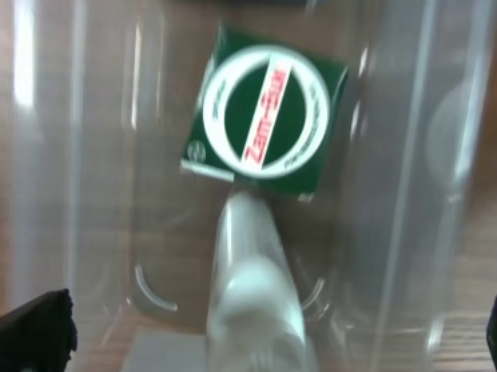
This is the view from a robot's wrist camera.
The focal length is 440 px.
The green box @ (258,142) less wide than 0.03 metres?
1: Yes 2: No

2

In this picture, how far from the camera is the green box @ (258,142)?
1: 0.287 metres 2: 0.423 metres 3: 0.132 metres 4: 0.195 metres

4

